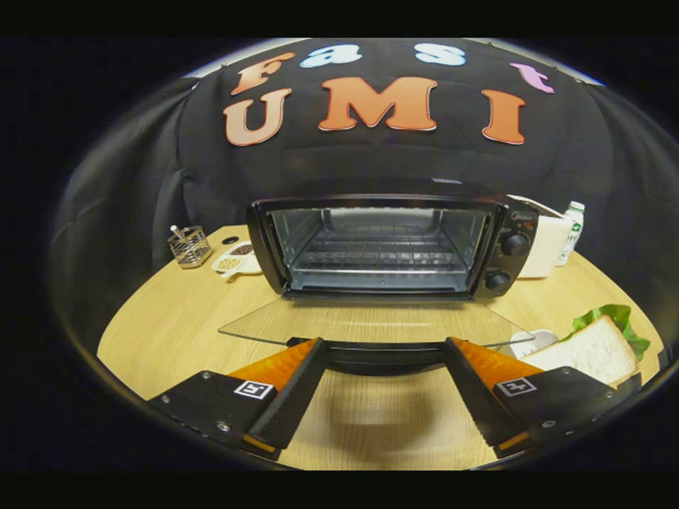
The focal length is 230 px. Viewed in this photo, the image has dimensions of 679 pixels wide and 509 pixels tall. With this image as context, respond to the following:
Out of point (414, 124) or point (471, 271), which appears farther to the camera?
point (414, 124)

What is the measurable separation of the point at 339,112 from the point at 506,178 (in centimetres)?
73.0

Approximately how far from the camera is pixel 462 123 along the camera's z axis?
24.67 inches

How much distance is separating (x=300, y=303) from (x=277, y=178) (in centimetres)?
73.8

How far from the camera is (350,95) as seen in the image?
67.3 cm

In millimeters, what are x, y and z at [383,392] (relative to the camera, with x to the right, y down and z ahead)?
(38, 170, 197)

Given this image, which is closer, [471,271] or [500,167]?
[471,271]

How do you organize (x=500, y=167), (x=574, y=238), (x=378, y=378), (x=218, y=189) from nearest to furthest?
(x=378, y=378) → (x=574, y=238) → (x=500, y=167) → (x=218, y=189)

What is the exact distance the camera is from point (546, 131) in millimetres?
504

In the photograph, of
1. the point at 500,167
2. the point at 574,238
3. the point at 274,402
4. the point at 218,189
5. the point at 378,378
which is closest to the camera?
the point at 274,402

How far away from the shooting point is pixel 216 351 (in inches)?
10.32

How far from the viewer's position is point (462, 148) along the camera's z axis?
0.68m

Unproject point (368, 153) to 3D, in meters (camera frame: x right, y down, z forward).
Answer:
(0.093, -0.442, 0.782)

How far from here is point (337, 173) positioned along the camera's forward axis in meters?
0.85

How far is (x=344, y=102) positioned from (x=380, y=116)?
164 mm

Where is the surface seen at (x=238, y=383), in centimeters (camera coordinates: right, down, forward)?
(-5.0, 6.4, 7.8)

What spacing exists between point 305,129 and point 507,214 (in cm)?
85.8

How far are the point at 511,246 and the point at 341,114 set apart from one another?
2.707ft

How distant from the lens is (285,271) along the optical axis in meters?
0.32

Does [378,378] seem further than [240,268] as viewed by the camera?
No

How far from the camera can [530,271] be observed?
12.45 inches

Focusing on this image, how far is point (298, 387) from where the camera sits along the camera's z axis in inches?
3.68

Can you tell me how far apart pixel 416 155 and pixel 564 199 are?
74.6cm
